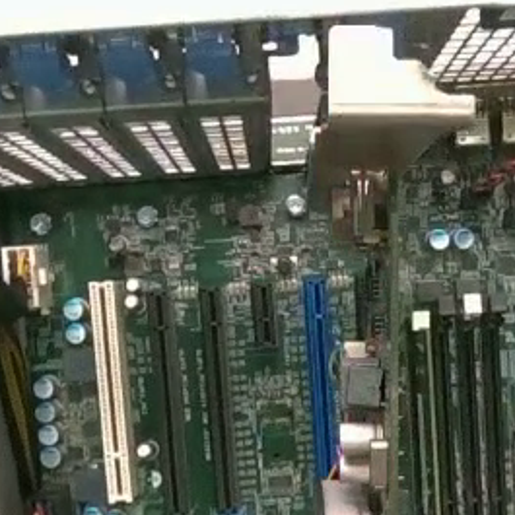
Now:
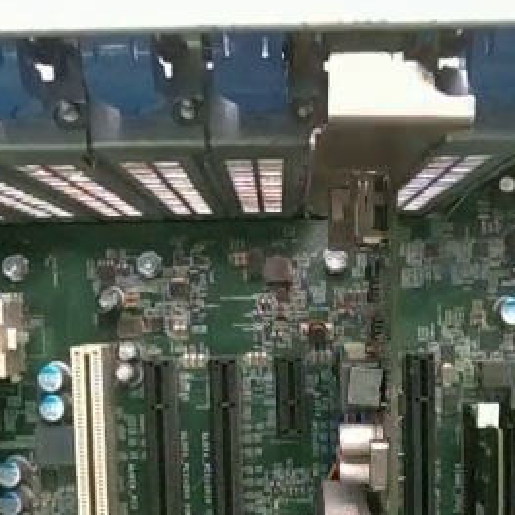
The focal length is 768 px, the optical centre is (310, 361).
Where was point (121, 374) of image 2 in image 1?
[129, 302]
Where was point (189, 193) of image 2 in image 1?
[176, 150]
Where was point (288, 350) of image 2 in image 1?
[261, 279]
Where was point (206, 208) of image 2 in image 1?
[191, 166]
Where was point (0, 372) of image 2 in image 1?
[35, 303]
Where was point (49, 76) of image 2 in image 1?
[75, 62]
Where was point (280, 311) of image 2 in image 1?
[254, 249]
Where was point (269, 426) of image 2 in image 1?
[249, 342]
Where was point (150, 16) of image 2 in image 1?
[144, 18]
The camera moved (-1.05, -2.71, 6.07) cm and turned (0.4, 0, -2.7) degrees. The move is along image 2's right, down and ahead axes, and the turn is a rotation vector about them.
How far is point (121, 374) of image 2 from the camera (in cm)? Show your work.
Match in image 1: (129, 302)
Lens distortion: small
Corrected for the turn = (129, 302) rotated by (-0.4, 0, 2.7) degrees = (132, 299)
Disparity in y = 299 - 374 = -75 px
Pixels from centre = 299 - 361 = -62 px
Depth = (focal length * move down - pixels from centre * move ahead) / disparity = (768 * (-2.71) - (-62) * 6.07) / (-75) = (-2081.28 - (-376.34)) / (-75) = -1704.94 / (-75) = 22.7 cm
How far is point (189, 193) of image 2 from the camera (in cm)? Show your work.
Match in image 1: (176, 150)
Lens distortion: small
Corrected for the turn = (176, 150) rotated by (-0.4, 0, 2.7) degrees = (186, 150)
Disparity in y = 150 - 193 = -43 px
Pixels from centre = 150 - 361 = -211 px
Depth = (focal length * move down - pixels from centre * move ahead) / disparity = (768 * (-2.71) - (-211) * 6.07) / (-43) = (-2081.28 - (-1280.77)) / (-43) = -800.51 / (-43) = 18.6 cm
